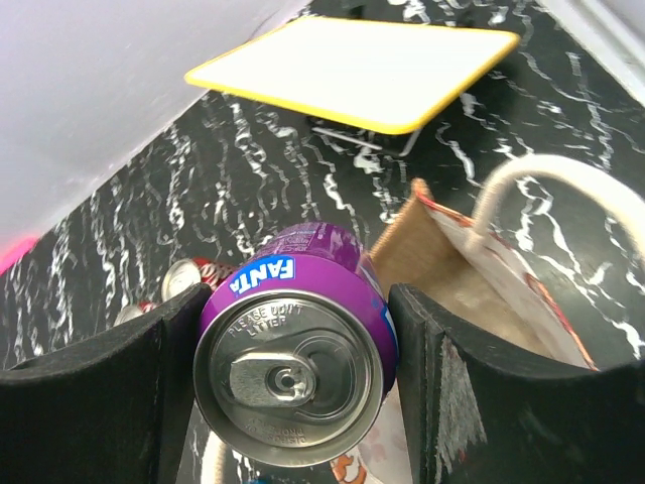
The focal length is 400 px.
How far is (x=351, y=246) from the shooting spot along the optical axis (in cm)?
15.6

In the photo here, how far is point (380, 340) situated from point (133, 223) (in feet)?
2.12

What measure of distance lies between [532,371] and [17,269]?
1.01 meters

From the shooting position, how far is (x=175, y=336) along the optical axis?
0.342 ft

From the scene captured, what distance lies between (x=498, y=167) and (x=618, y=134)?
0.10 m

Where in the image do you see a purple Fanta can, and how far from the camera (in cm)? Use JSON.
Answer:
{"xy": [294, 353], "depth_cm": 10.8}

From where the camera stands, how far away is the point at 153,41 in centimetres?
56.5

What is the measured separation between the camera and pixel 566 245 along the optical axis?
1.128 feet

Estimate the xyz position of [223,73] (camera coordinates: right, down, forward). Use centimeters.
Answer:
(-10.8, -18.6, 42.6)

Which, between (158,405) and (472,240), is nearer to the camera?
(158,405)

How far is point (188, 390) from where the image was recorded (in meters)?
0.12

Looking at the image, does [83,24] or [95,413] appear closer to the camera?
[95,413]

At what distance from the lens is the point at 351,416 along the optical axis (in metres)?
0.11

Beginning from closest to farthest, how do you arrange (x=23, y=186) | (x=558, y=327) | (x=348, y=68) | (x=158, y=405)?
(x=158, y=405), (x=558, y=327), (x=348, y=68), (x=23, y=186)

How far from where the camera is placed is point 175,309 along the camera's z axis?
0.362 feet

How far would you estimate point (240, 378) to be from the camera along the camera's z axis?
0.354 feet

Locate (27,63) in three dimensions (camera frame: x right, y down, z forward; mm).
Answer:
(-406, -251, 539)

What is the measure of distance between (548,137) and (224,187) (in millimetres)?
409
